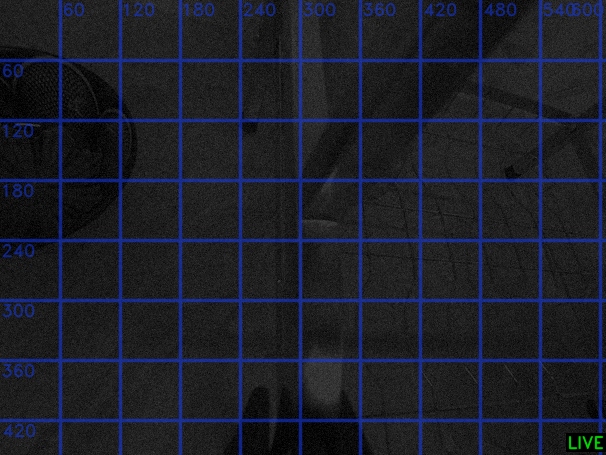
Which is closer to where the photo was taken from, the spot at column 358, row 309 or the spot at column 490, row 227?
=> The spot at column 358, row 309.
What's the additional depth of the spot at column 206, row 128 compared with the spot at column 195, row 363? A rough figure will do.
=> Roughly 3in.
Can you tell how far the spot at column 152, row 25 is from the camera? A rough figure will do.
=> Roughly 12in.
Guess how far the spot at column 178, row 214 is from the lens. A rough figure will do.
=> Roughly 9in.
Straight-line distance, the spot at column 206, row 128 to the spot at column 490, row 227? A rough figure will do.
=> Roughly 12in.
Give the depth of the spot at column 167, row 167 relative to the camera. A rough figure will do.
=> Roughly 10in.
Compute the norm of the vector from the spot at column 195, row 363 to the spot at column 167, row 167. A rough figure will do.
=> Roughly 5in.
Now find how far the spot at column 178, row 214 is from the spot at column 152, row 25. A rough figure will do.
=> Roughly 7in.
